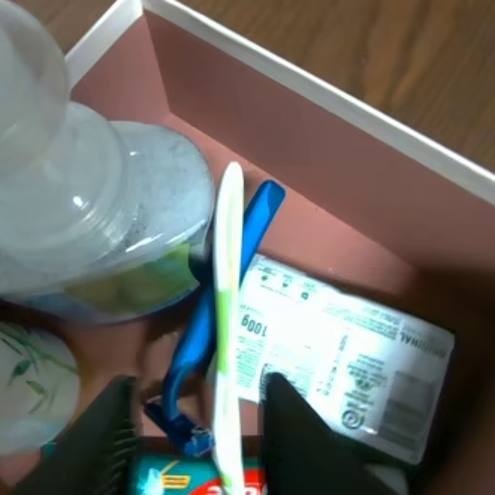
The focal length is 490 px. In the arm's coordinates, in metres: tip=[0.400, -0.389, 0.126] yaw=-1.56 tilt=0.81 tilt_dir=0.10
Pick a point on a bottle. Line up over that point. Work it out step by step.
Bottle: pixel (82, 210)
Where the gripper would land: (207, 401)
Offset right in the image ≈ -0.025 m
Offset up in the image ≈ 0.042 m
Image right, in the arm's axes = (cos(yaw), sin(yaw)) = (cos(-1.56), sin(-1.56)) = (0.011, -1.000)
Image up, in the arm's axes = (-sin(yaw), cos(yaw)) = (1.000, 0.011)
Move = offset right × image right + offset up × image up = -0.025 × (0.011, -1.000) + 0.042 × (1.000, 0.011) = (0.042, 0.025) m
Target = tip + move = (0.400, -0.389) + (0.042, 0.025) = (0.442, -0.364) m
Distance to move = √(0.042² + 0.025²) = 0.049 m
Lined up to begin with (within 0.02 m)? 0.049 ≥ 0.02, so no
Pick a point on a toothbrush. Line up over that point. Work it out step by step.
Toothbrush: pixel (229, 225)
Where the gripper would land: (207, 401)
Offset right in the image ≈ 0.011 m
Offset up in the image ≈ 0.064 m
Image right, in the arm's axes = (cos(yaw), sin(yaw)) = (cos(-1.56), sin(-1.56)) = (0.011, -1.000)
Image up, in the arm's axes = (-sin(yaw), cos(yaw)) = (1.000, 0.011)
Move = offset right × image right + offset up × image up = 0.011 × (0.011, -1.000) + 0.064 × (1.000, 0.011) = (0.064, -0.010) m
Target = tip + move = (0.400, -0.389) + (0.064, -0.010) = (0.464, -0.399) m
Distance to move = √(0.064² + (-0.010)²) = 0.065 m
Lined up to begin with (within 0.02 m)? 0.065 ≥ 0.02, so no
